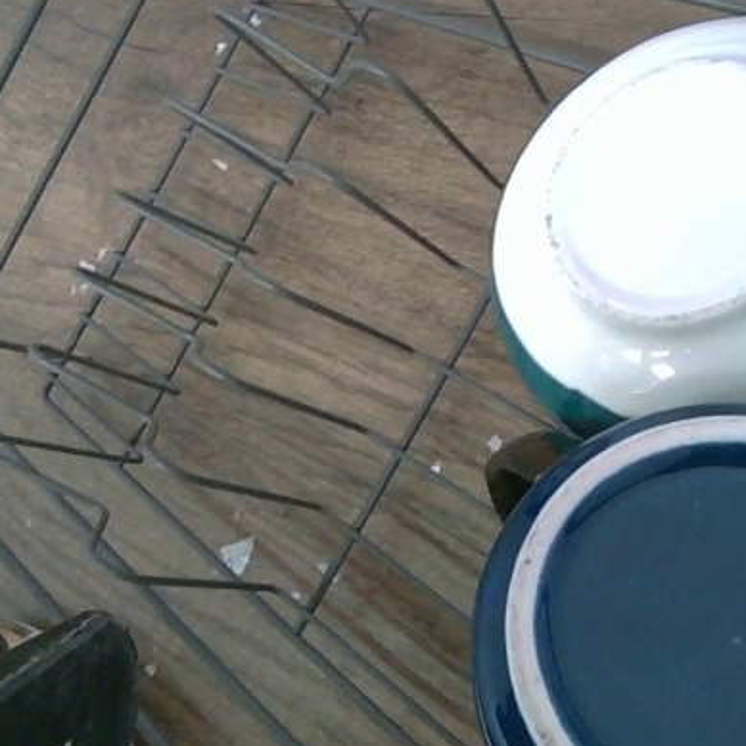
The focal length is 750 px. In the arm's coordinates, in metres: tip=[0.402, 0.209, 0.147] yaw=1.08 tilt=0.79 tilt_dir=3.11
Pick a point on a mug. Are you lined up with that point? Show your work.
Mug: pixel (687, 557)
Going straight down, the gripper lands at: (536, 647)
Gap right in the picture ≈ 0.022 m
Gap up in the picture ≈ 0.013 m
Picture right, in the arm's axes = (cos(yaw), sin(yaw)) = (cos(1.08), sin(1.08)) = (0.471, 0.882)
Picture up, in the arm's axes = (-sin(yaw), cos(yaw)) = (-0.882, 0.471)
Move = gap right · picture right + gap up · picture up = 0.022 · (0.471, 0.882) + 0.013 · (-0.882, 0.471) = (-0.001, 0.026) m
Goal = tip + move = (0.402, 0.209) + (-0.001, 0.026) = (0.401, 0.235) m
Length of the move = √((-0.001)² + 0.026²) = 0.026 m
Lined up (within 0.02 m)? 0.026 ≥ 0.02, so no
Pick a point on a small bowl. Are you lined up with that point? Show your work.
Small bowl: pixel (741, 217)
Going straight down, the gripper lands at: (536, 647)
Gap right in the picture ≈ 0.033 m
Gap up in the picture ≈ 0.076 m
Picture right, in the arm's axes = (cos(yaw), sin(yaw)) = (cos(1.08), sin(1.08)) = (0.471, 0.882)
Picture up, in the arm's axes = (-sin(yaw), cos(yaw)) = (-0.882, 0.471)
Move = gap right · picture right + gap up · picture up = 0.033 · (0.471, 0.882) + 0.076 · (-0.882, 0.471) = (-0.051, 0.065) m
Goal = tip + move = (0.402, 0.209) + (-0.051, 0.065) = (0.351, 0.274) m
Length of the move = √((-0.051)² + 0.065²) = 0.083 m
Lined up (within 0.02 m)? 0.083 ≥ 0.02, so no
